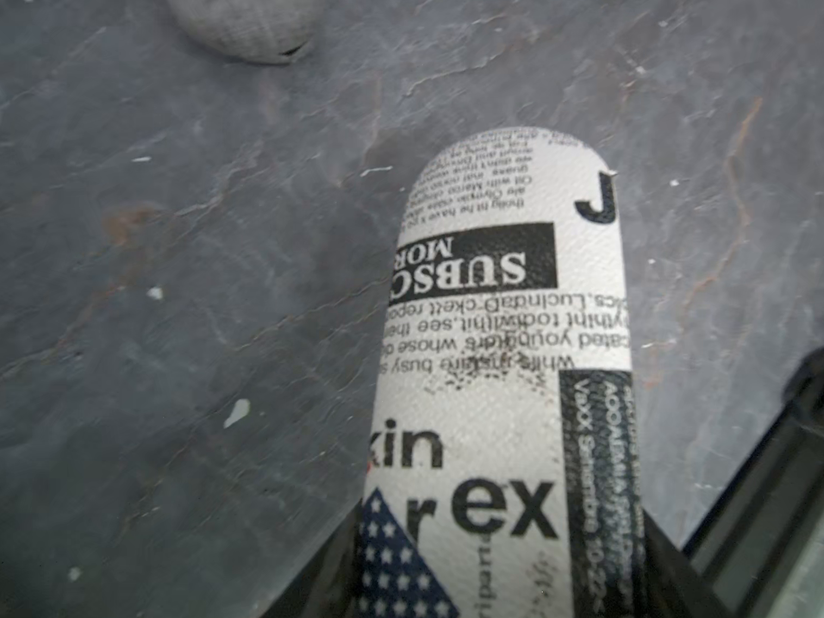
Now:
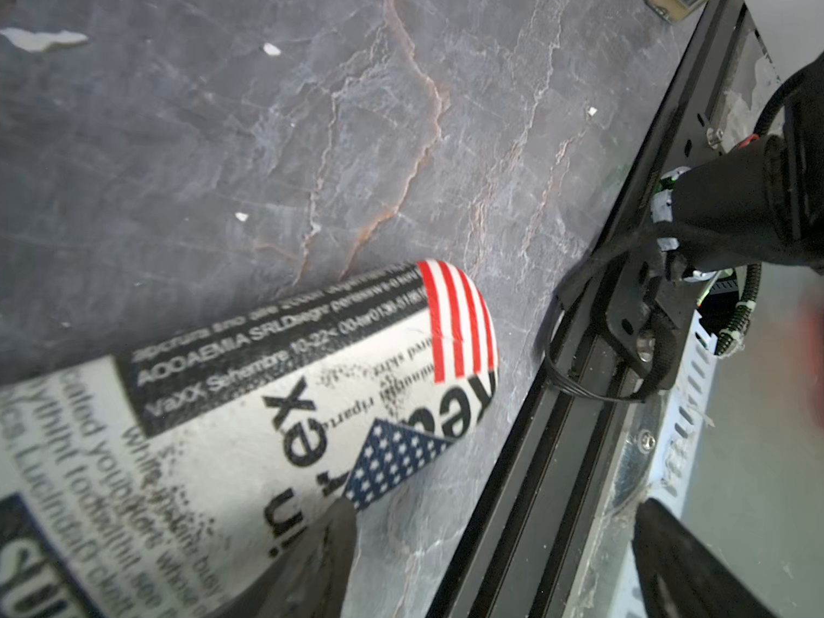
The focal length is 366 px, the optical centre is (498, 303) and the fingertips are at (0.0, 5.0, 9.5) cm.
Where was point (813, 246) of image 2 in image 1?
out of view
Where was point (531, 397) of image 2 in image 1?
[774, 426]
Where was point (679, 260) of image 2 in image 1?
out of view
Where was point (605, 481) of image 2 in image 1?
[822, 517]
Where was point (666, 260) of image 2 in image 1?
out of view
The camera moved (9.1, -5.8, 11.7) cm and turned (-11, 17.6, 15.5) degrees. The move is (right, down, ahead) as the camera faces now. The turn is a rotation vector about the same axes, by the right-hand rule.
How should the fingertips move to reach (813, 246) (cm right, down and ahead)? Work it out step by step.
In image 1: out of view, so can't triangulate
Estimated depth ≈ 16.8 cm
Right of the camera ≈ 14.6 cm
Down from the camera ≈ -2.5 cm
From the fingertips = (right, down, depth) - fingertips = (14.6, -2.5, 16.8) - (0.0, 5.0, 9.5) = (14.6, -7.5, 7.3) cm
If I closed now, would that point be between the fingertips? no
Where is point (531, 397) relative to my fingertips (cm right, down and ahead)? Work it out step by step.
In image 1: (774, 426)
Lens distortion: small
With the camera's turn undone = (774, 426) rotated by (11, -17.6, -15.5) degrees = (633, 289)
Parallax in y = 289 - 397 = -108 px
Pixels from centre = 289 - 303 = -14 px
Depth = (focal length × move down - pixels from centre × move ahead) / parallax = (366 × (-5.8) - (-14) × 11.7) / (-108) = (-2122.8 - (-163.8)) / (-108) = -1959 / (-108) = 18.1 cm
Right of the camera ≈ 1.6 cm
Down from the camera ≈ 4.3 cm
From the fingertips = (right, down, depth) - fingertips = (1.6, 4.3, 18.1) - (0.0, 5.0, 9.5) = (1.6, -0.7, 8.6) cm
If I closed now, would that point be between the fingertips? no
